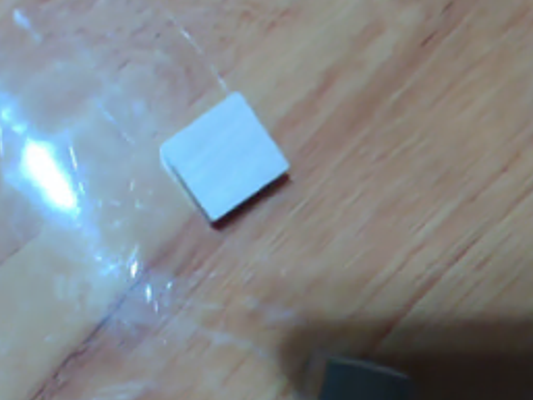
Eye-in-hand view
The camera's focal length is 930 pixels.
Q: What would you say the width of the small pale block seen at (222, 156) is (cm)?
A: 3.0 cm
